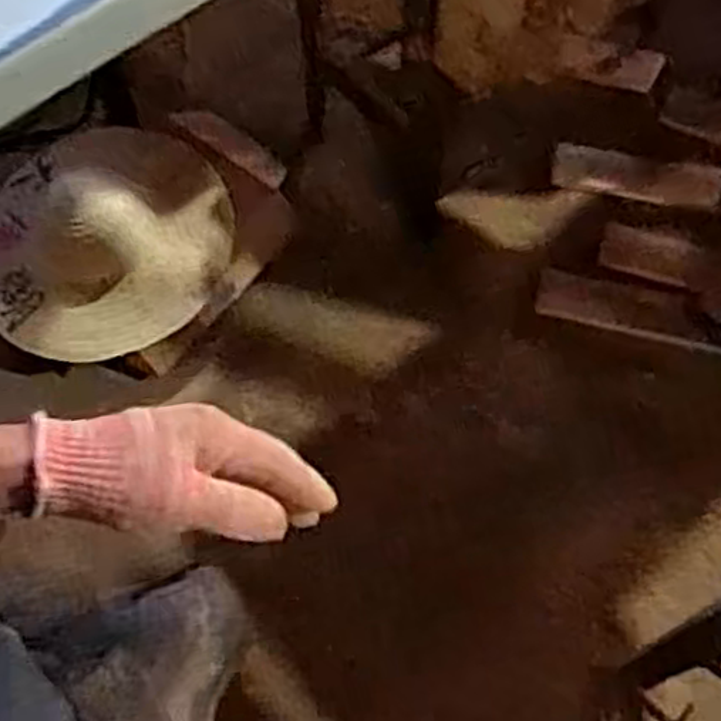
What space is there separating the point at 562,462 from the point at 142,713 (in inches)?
42.89

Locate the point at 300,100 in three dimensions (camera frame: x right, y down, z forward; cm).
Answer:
(-10.4, -45.2, 174.7)

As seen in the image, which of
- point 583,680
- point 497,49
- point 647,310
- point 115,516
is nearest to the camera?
point 115,516

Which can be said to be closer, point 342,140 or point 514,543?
point 514,543

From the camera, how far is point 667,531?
1536 millimetres

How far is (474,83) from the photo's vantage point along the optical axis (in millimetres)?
1286

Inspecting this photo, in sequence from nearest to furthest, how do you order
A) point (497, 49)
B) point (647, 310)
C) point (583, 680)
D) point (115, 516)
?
1. point (115, 516)
2. point (497, 49)
3. point (583, 680)
4. point (647, 310)

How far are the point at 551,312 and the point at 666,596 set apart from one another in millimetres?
463

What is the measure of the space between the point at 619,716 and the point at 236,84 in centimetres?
115.0

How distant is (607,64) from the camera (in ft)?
5.586

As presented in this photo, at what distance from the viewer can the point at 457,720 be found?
148.1cm

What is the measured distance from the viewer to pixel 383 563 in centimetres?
159.6

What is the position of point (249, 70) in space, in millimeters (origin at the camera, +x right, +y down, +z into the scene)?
(-188, -492, 1705)

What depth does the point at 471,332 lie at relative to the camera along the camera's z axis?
1.643 meters

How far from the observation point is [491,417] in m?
1.626

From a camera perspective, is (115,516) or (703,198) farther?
(703,198)

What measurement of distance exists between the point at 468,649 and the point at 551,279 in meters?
0.595

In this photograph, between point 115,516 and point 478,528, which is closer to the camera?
point 115,516

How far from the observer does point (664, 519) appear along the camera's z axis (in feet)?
5.067

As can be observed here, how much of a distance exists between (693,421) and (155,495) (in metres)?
1.190

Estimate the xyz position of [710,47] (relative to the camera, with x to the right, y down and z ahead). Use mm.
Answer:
(622, -556, 1802)

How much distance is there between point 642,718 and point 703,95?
1.122 meters

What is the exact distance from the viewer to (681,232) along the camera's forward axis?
1668 mm
